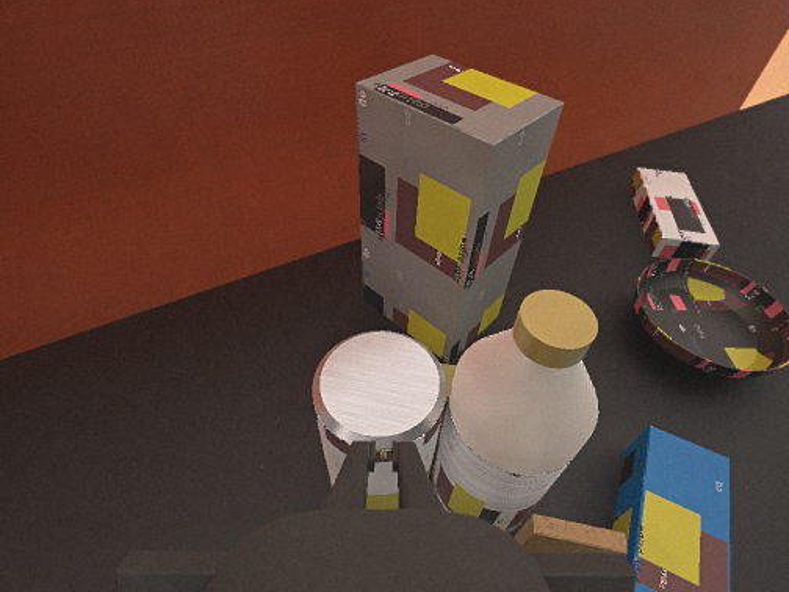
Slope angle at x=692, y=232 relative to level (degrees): 1
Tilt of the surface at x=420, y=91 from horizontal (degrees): 0
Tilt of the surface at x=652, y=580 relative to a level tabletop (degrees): 0
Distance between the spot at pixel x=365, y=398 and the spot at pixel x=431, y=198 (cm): 13.3
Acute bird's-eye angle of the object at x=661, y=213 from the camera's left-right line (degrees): 79
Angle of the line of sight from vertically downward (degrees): 42
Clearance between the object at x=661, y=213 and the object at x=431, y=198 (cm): 19.9
